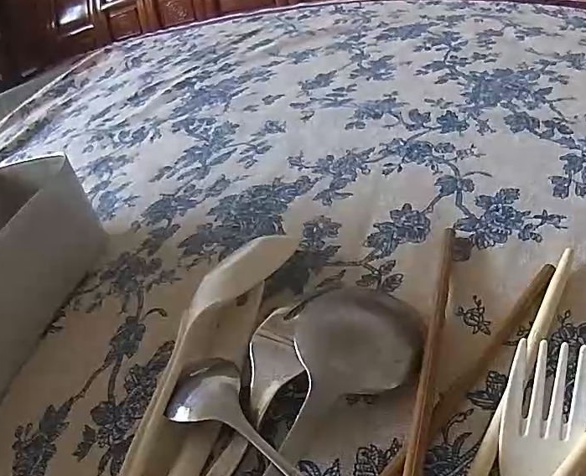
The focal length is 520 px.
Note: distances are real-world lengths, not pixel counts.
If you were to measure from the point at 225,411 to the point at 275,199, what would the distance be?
0.435 feet

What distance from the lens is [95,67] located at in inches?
27.20

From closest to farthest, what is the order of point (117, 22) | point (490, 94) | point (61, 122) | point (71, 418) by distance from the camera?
point (71, 418), point (490, 94), point (61, 122), point (117, 22)

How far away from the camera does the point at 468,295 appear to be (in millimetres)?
178

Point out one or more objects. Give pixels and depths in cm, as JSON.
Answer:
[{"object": "small metal spoon", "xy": [206, 399], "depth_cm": 15.4}, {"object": "white plastic fork", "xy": [537, 424], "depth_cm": 12.9}]

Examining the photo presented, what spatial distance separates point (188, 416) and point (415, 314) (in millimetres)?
84

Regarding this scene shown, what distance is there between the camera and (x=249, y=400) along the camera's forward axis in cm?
15.4

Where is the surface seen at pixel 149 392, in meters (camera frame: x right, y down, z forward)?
(-0.055, 0.054, 0.181)

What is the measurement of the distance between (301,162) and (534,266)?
0.145m

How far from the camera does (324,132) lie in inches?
12.21

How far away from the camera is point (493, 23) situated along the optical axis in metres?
0.456

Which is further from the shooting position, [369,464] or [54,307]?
[54,307]

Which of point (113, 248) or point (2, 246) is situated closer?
point (2, 246)

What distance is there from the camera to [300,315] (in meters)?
0.169

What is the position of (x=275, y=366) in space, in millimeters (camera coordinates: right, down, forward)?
(-6, 39, 155)

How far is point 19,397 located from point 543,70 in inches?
15.11

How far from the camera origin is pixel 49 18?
5.614ft

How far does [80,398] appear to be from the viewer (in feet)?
0.622
